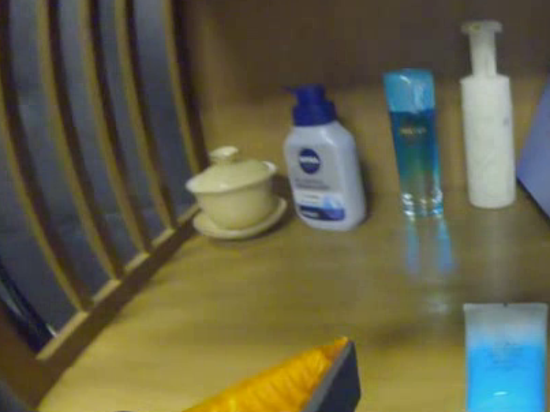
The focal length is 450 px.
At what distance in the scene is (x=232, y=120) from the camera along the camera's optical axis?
475 mm

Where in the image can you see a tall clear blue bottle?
(414, 141)

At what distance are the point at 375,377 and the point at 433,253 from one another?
5.54 inches

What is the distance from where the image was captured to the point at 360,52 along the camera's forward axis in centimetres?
40.2

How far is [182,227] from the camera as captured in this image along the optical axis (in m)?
0.44

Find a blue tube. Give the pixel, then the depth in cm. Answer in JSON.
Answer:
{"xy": [505, 382], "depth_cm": 14.7}

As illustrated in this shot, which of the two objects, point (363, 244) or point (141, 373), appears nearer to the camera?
point (141, 373)

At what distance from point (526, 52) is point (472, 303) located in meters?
0.28

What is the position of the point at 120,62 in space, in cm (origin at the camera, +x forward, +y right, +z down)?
(36.1, -14.9, -13.3)

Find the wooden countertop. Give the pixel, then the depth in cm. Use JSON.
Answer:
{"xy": [275, 296], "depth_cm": 31.6}

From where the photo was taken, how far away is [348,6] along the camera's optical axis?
386 mm

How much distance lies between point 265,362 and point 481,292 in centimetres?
14.3

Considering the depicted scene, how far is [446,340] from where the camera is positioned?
22.4 cm

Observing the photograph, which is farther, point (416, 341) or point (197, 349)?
point (197, 349)

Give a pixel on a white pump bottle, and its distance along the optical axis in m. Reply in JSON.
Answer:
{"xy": [485, 118], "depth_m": 0.335}

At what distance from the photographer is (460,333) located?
22.6 cm

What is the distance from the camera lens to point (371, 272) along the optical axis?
1.038ft

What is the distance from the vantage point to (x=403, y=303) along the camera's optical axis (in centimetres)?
26.9

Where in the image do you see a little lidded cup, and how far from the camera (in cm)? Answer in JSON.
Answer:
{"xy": [235, 188], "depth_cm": 38.8}

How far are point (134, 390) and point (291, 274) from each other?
159 millimetres

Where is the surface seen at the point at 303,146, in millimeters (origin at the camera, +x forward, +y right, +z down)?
(368, 23, -55)

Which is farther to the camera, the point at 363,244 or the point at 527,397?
the point at 363,244

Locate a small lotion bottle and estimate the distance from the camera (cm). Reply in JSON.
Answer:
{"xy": [324, 164], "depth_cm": 36.5}
